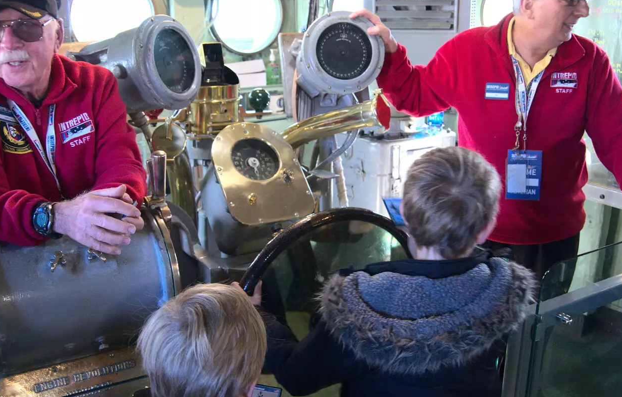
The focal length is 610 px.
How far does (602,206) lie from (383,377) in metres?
3.02

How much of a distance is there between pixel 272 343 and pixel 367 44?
1.27 meters

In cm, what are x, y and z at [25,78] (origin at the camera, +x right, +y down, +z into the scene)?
(-73, -31, 155)

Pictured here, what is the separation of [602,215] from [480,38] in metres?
2.06

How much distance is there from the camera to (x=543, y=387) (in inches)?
62.2

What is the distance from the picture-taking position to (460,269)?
120cm

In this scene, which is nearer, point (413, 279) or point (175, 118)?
point (413, 279)

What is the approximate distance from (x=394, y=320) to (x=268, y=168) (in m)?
1.21

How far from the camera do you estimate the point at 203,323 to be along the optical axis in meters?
1.02

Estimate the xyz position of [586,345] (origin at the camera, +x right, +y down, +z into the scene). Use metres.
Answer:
(0.77, 0.41, 1.72)

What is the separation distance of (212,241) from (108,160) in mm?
861

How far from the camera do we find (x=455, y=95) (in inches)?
88.0

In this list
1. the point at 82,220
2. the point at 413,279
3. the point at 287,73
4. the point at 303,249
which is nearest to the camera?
the point at 413,279

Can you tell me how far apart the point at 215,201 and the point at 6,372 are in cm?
102

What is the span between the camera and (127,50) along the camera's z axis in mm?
2137

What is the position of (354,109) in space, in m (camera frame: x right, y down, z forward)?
(0.17, -0.35, 2.42)

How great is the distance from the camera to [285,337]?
1350 mm

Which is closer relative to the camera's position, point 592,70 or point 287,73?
point 592,70

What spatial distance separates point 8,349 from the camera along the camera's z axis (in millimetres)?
1383

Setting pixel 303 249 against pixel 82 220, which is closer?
pixel 82 220

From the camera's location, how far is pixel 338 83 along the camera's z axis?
2.26 metres

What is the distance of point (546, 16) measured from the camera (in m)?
2.03

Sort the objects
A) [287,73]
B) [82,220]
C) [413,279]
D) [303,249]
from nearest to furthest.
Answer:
1. [413,279]
2. [82,220]
3. [303,249]
4. [287,73]
